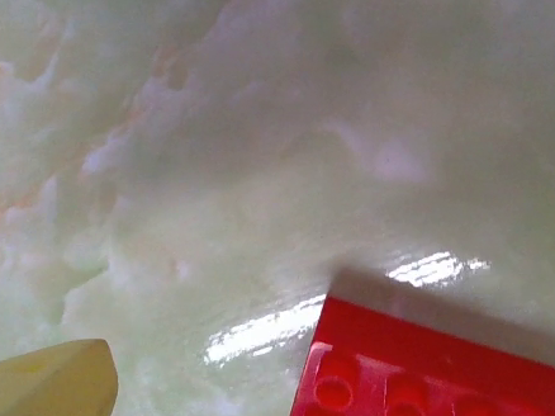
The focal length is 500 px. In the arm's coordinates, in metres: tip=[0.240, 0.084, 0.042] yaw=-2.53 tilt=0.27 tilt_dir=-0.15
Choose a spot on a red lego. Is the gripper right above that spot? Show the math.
Red lego: pixel (397, 393)
Going straight down, the gripper lands at: (367, 276)
Gap right in the image ≈ 0.009 m
Gap up in the image ≈ -0.017 m
Image right, in the arm's axes = (cos(yaw), sin(yaw)) = (cos(-2.53), sin(-2.53)) = (-0.819, -0.574)
Image up, in the arm's axes = (-sin(yaw), cos(yaw)) = (0.574, -0.819)
Move = gap right × image right + gap up × image up = 0.009 × (-0.819, -0.574) + (-0.017) × (0.574, -0.819) = (-0.017, 0.009) m
New position = tip + move = (0.240, 0.084) + (-0.017, 0.009) = (0.223, 0.093) m
Length of the move = √((-0.017)² + 0.009²) = 0.019 m
Lined up (within 0.02 m)? 0.019 < 0.02, so yes
